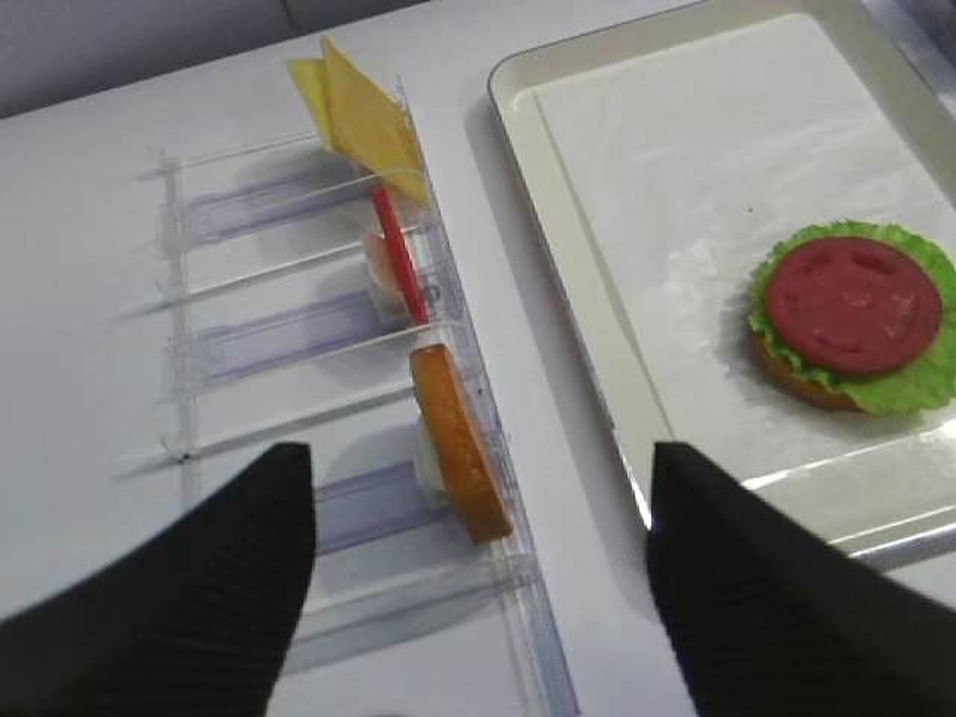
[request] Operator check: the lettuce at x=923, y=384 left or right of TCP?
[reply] That's right.
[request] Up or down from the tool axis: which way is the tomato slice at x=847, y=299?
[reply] Go down.
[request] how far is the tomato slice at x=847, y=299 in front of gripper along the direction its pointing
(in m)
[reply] Looks like 0.256 meters.
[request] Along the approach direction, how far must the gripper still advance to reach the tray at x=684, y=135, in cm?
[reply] 38.9 centimeters more.
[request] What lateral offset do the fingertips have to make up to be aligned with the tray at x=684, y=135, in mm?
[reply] 137 millimeters right.
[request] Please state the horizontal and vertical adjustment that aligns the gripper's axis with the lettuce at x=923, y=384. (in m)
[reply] It's 0.220 meters right and 0.090 meters down in the gripper's frame.
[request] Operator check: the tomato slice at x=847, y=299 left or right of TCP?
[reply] right
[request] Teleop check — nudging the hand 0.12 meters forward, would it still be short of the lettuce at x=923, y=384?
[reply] yep
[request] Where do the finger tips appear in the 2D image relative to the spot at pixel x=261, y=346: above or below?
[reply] The finger tips appear below the spot at pixel x=261, y=346 in the 2D image.
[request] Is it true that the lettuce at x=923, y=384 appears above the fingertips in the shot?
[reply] Yep.
